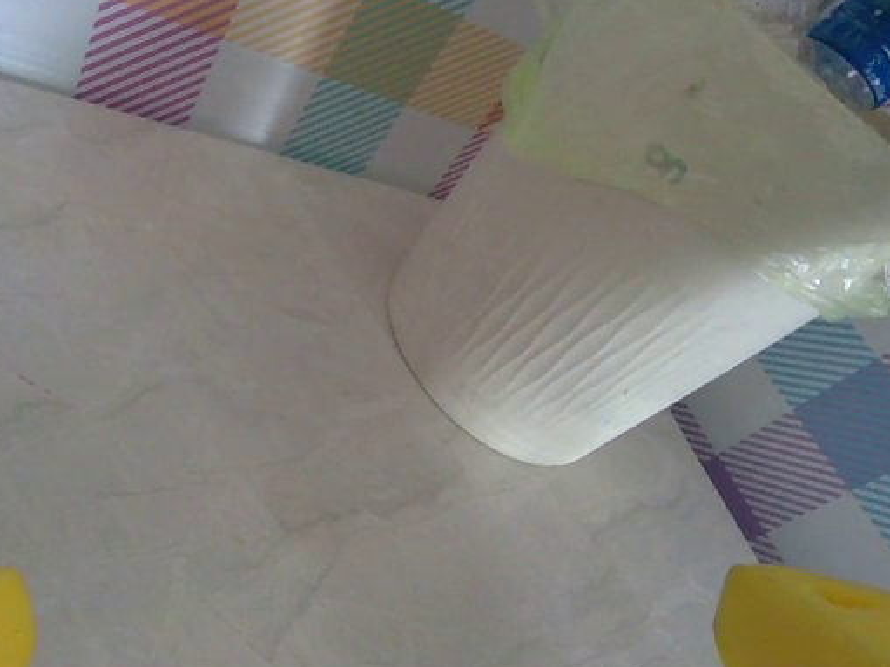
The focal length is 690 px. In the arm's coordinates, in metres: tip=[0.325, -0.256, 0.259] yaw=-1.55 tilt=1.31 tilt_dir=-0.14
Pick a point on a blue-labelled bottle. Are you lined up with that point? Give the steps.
Blue-labelled bottle: pixel (875, 39)
Spot straight below the gripper: below the image
Offset right in the image ~ 0.256 m
Offset up in the image ~ 0.334 m
Image right, in the arm's axes = (cos(yaw), sin(yaw)) = (cos(-1.55), sin(-1.55)) = (0.021, -1.000)
Image up, in the arm's axes = (-sin(yaw), cos(yaw)) = (1.000, 0.021)
Move = offset right * image right + offset up * image up = 0.256 * (0.021, -1.000) + 0.334 * (1.000, 0.021) = (0.339, -0.249) m
Goal = tip + move = (0.325, -0.256) + (0.339, -0.249) = (0.664, -0.505) m
Length of the move = sqrt(0.339**2 + (-0.249)**2) = 0.421 m
Lined up (within 0.02 m)? 0.421 >= 0.02, so no
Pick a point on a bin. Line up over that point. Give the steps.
Bin: pixel (587, 309)
Spot straight below the gripper: below the image
Offset right in the image ~ 0.203 m
Offset up in the image ~ 0.265 m
Image right, in the arm's axes = (cos(yaw), sin(yaw)) = (cos(-1.55), sin(-1.55)) = (0.021, -1.000)
Image up, in the arm's axes = (-sin(yaw), cos(yaw)) = (1.000, 0.021)
Move = offset right * image right + offset up * image up = 0.203 * (0.021, -1.000) + 0.265 * (1.000, 0.021) = (0.269, -0.197) m
Goal = tip + move = (0.325, -0.256) + (0.269, -0.197) = (0.594, -0.453) m
Length of the move = sqrt(0.269**2 + (-0.197)**2) = 0.333 m
Lined up already (within 0.02 m)? 0.333 >= 0.02, so no
